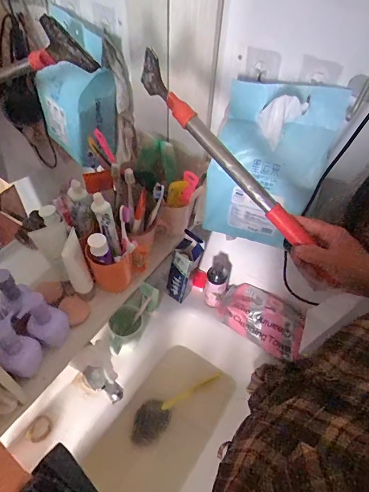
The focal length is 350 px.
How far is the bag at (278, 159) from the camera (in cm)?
56.4
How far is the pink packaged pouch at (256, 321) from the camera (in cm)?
89.6
